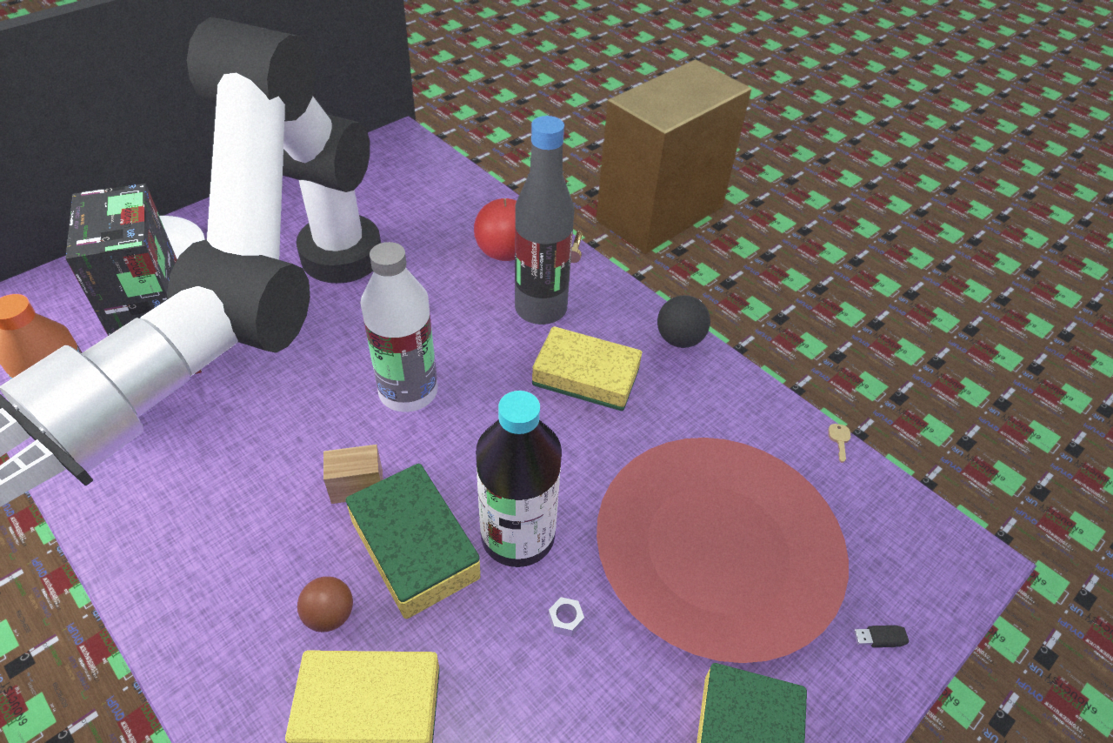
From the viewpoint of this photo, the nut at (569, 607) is 65.6 cm away.
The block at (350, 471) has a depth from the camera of 69.6 cm.
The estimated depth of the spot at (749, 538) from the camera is 70.9 cm.
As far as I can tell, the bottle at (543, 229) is 78.2 cm from the camera.
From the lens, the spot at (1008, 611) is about 138.1 cm away.
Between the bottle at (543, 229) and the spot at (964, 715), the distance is 106.9 cm.
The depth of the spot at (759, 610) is 66.3 cm.
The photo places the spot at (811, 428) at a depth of 80.1 cm.
